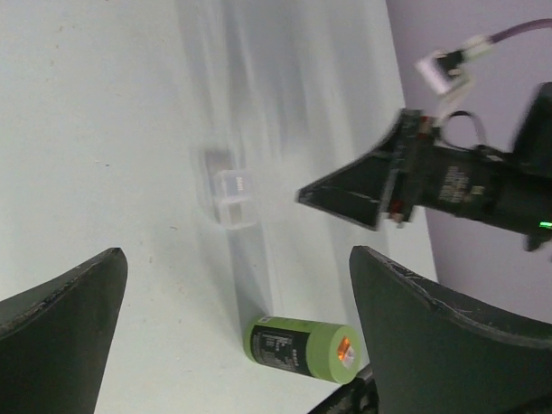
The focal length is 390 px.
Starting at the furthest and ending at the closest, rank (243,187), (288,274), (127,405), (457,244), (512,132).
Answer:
(457,244) > (512,132) > (288,274) > (243,187) > (127,405)

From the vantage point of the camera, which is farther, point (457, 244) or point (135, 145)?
point (457, 244)

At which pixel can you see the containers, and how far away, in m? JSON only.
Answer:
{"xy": [233, 196], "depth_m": 0.398}

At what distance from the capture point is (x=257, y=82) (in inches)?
18.14

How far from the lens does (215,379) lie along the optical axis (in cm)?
36.6

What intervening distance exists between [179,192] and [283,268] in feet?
0.527

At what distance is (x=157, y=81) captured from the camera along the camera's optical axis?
1.174 feet

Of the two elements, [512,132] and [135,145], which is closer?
[135,145]

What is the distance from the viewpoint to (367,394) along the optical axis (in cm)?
53.3

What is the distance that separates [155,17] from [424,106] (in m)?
0.610

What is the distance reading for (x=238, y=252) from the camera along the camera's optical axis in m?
0.407

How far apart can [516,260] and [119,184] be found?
72.4 centimetres

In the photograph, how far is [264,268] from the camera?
0.431m

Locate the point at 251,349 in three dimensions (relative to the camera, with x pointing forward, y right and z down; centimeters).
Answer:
(39.0, -2.5, 14.3)

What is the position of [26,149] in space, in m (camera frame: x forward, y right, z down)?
(0.267, -0.182, -0.042)

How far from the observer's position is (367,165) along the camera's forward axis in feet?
1.098

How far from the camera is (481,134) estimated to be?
0.753 m

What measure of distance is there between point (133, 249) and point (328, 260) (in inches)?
10.91
